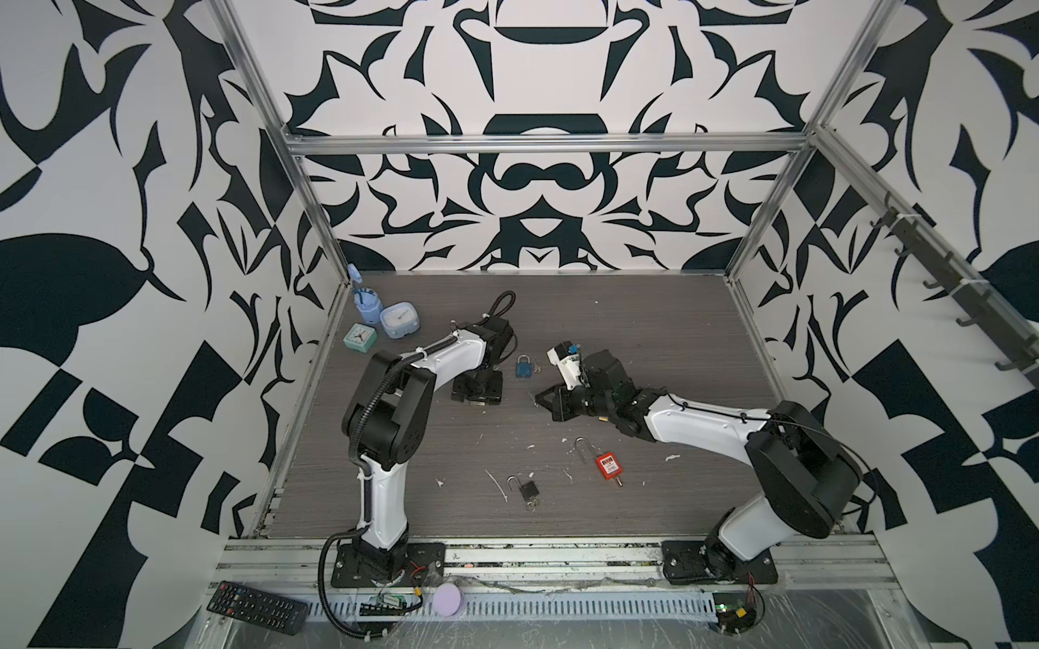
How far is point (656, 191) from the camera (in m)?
1.082
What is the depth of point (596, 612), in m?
0.715
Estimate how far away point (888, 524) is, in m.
0.767
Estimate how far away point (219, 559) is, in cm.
75.7
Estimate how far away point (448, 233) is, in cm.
117.3
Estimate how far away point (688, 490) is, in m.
0.842
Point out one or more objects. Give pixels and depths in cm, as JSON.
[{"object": "small black padlock", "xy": [529, 491], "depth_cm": 83.9}, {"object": "red safety padlock", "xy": [607, 463], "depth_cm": 86.2}, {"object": "black remote control", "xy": [280, 613], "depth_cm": 68.7}, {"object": "green small clock", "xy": [359, 337], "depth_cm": 105.7}, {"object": "blue pen holder", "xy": [369, 305], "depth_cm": 106.1}, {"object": "green circuit board", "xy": [389, 604], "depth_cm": 73.2}]
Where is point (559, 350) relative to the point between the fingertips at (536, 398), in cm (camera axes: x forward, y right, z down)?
-5.9, 4.4, -10.6
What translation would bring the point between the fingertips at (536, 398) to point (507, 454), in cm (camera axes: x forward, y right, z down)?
3.1, -6.2, 13.0
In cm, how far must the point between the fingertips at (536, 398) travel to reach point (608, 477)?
22.2
